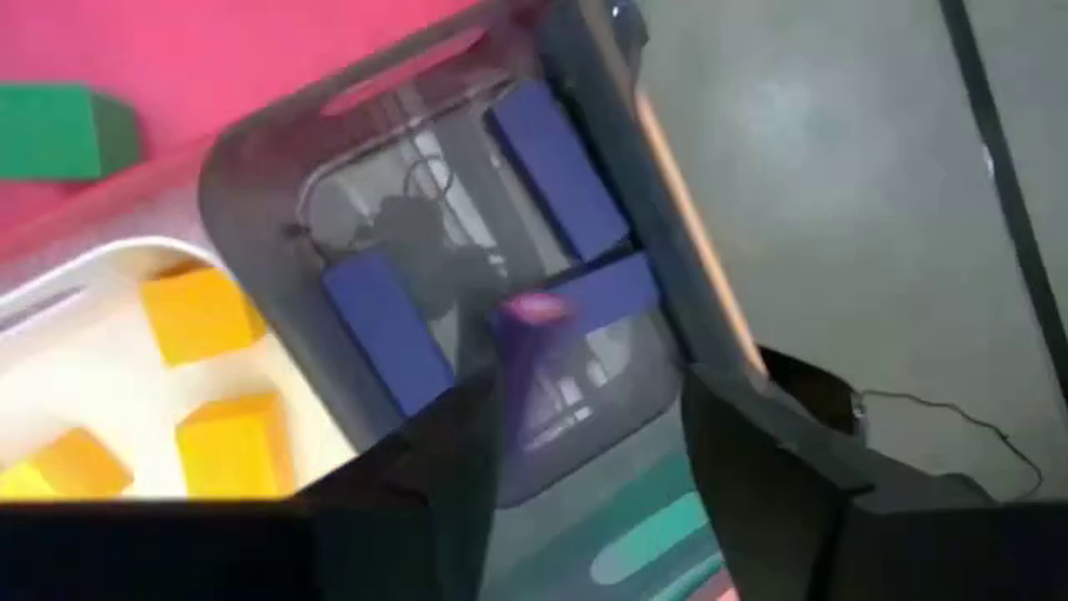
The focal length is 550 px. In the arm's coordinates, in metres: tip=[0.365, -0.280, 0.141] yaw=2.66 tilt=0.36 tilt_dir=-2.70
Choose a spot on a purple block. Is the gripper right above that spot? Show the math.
Purple block: at (531, 131)
Where the gripper would land: (491, 321)
Gap right in the image ≈ 0.015 m
Gap up in the image ≈ 0.078 m
Image right, in the arm's axes = (cos(yaw), sin(yaw)) = (cos(2.66), sin(2.66)) = (-0.886, 0.463)
Image up, in the arm's axes = (-sin(yaw), cos(yaw)) = (-0.463, -0.886)
Move = gap right × image right + gap up × image up = 0.015 × (-0.886, 0.463) + 0.078 × (-0.463, -0.886) = (-0.049, -0.062) m
Target = tip + move = (0.365, -0.280) + (-0.049, -0.062) = (0.316, -0.342) m
Distance to move = √((-0.049)² + (-0.062)²) = 0.079 m
Lined up (within 0.02 m)? 0.079 ≥ 0.02, so no
